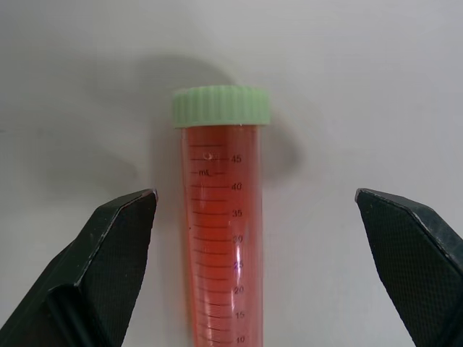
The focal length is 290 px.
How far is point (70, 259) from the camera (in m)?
0.060
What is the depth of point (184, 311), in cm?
12.3
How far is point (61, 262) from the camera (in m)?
0.060
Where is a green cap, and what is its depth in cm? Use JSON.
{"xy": [214, 105], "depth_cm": 9.0}
